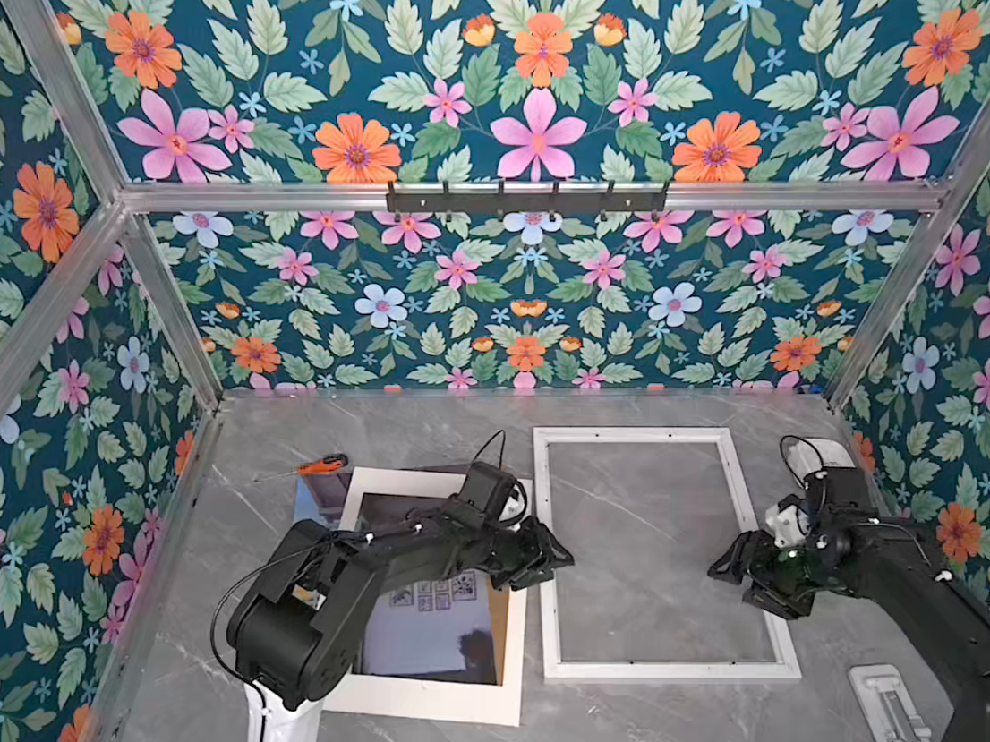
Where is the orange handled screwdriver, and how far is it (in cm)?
(330, 462), 109.8 cm
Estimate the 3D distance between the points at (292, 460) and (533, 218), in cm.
56.8
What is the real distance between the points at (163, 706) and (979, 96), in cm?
134.4
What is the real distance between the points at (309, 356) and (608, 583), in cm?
66.5
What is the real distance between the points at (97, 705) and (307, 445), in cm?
49.2
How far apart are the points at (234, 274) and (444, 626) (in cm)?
64.8
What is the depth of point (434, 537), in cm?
69.8
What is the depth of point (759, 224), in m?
0.996
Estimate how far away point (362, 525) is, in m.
1.040
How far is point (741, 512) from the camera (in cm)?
103.3
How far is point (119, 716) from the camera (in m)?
0.884
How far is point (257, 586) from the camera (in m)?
0.549
